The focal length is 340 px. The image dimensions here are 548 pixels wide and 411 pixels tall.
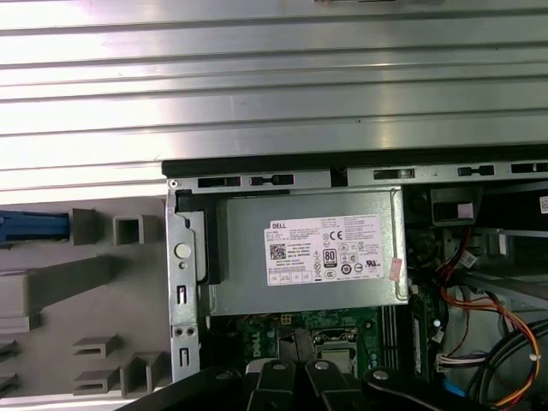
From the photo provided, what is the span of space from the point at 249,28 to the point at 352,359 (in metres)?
0.38

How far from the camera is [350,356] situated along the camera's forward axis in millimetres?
352

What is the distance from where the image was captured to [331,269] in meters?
0.22

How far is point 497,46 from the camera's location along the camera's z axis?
1.294ft

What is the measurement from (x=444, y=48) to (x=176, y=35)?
0.31 meters

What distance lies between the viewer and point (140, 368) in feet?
1.16

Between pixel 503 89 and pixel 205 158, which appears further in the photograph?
pixel 503 89

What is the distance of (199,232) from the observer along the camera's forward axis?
0.21 metres

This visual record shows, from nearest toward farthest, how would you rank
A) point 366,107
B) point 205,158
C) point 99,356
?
point 205,158, point 99,356, point 366,107

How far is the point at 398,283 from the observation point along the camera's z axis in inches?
8.79

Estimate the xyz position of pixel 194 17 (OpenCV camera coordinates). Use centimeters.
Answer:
(-9.1, -22.1, 38.6)

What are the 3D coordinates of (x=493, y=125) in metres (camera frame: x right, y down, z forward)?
(0.256, -0.098, 0.391)

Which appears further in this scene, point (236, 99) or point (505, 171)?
point (236, 99)

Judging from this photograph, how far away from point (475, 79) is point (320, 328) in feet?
1.11

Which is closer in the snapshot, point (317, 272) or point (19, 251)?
point (317, 272)

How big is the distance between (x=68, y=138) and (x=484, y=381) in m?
0.49

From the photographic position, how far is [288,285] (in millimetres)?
222

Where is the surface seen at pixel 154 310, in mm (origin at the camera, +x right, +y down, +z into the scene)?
(-131, 111, 370)

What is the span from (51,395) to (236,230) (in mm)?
320

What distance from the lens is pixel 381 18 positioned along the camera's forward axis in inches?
15.41

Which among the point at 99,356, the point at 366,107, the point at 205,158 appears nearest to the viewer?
the point at 205,158

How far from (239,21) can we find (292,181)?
10.57 inches

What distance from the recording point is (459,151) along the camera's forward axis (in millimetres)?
217
